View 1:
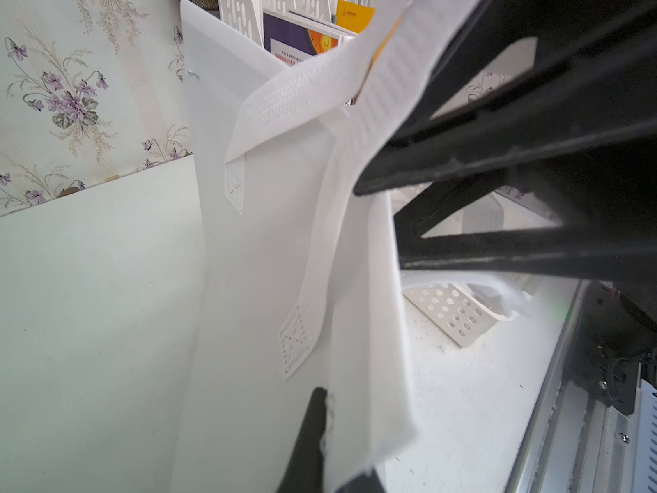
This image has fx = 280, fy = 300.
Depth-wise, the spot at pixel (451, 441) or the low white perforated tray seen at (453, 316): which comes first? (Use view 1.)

the spot at pixel (451, 441)

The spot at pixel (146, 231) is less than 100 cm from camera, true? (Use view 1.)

yes

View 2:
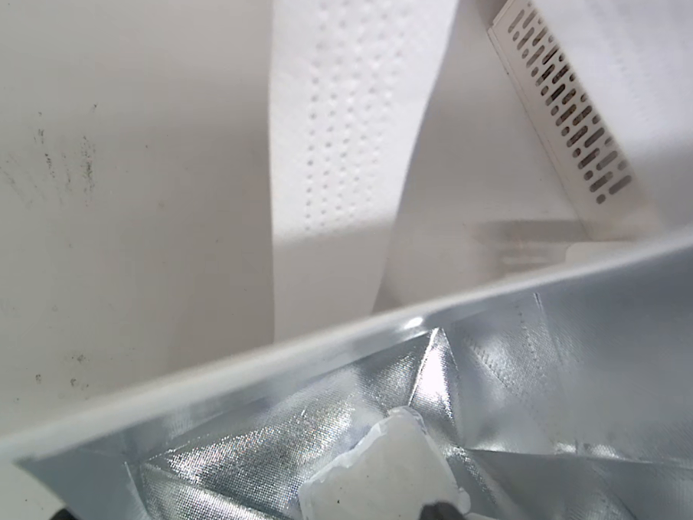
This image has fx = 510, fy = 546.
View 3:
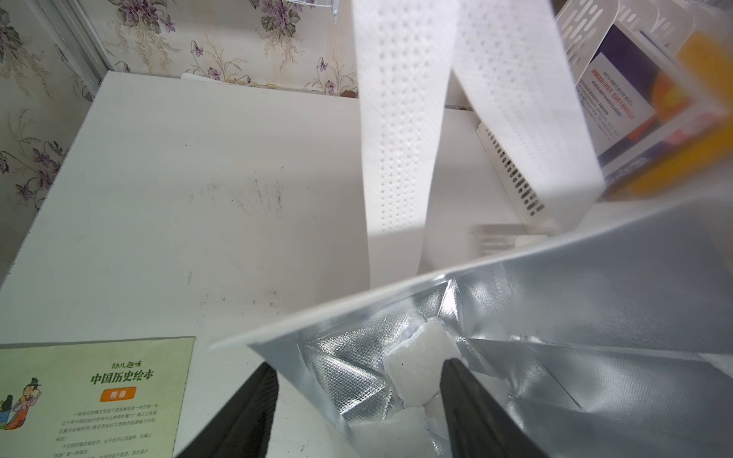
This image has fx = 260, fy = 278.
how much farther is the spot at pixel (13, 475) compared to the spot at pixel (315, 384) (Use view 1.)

approximately 14.5 cm

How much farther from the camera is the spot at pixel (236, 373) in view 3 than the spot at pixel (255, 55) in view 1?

16.6 cm

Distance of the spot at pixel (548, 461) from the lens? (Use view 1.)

approximately 28.9 cm

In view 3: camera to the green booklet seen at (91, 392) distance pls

approximately 26.1 cm

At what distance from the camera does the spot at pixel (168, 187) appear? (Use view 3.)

approximately 38.5 cm

